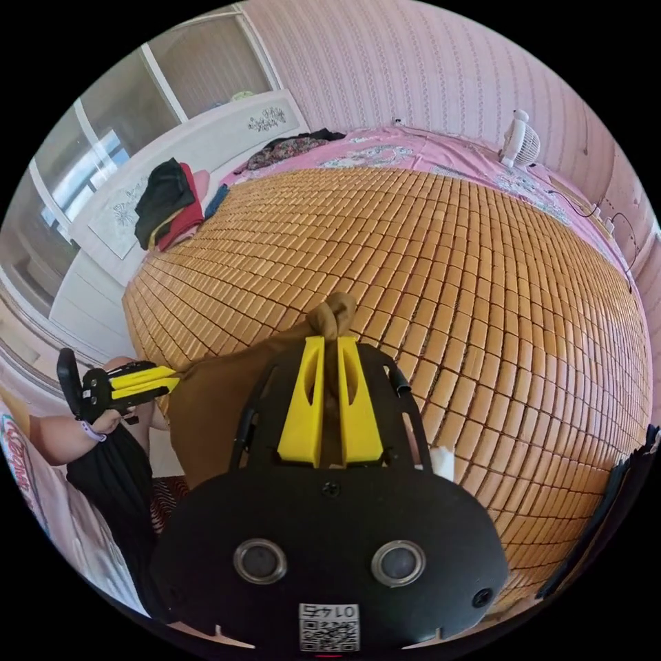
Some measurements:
The z-distance from the camera to point column 183, row 198 is 0.494 m.
In camera coordinates, point column 411, row 365 has a depth of 0.219 m.
By my estimate, point column 201, row 295 is 0.385 m from the camera.
Between point column 279, row 310 and point column 183, row 198, the distance is 0.722 m.
Measured from the camera, point column 306, row 299 is 0.299 m away.
Point column 405, row 452 sits 0.057 m from the camera.
